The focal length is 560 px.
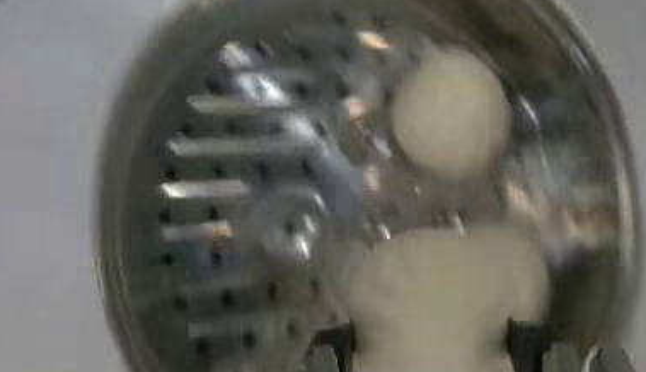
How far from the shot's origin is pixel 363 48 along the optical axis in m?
0.357

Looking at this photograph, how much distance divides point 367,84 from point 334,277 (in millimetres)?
121

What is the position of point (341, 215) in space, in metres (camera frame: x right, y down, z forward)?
(0.012, 0.018, 0.341)

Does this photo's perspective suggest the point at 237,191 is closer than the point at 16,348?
Yes

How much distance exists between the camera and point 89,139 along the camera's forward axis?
1.478ft

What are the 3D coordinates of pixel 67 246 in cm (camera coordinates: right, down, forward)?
(-18.3, 4.4, 43.6)

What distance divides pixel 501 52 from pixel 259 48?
0.156 metres

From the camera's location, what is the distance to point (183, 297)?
0.310m

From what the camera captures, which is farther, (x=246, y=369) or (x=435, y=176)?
(x=435, y=176)

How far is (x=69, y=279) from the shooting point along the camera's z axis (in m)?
0.434

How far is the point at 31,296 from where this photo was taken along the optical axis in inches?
16.77

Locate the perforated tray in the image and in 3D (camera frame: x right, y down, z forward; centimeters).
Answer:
[225, 207], at (-5.2, 1.2, 32.2)

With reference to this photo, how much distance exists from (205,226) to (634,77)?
0.540 metres

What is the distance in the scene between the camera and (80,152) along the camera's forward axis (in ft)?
1.468

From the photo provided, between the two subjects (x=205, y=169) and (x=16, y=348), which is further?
(x=16, y=348)

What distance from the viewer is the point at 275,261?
12.89 inches

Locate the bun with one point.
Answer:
(444, 299)

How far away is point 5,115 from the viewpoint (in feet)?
1.434

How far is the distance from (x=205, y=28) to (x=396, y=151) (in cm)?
13.1
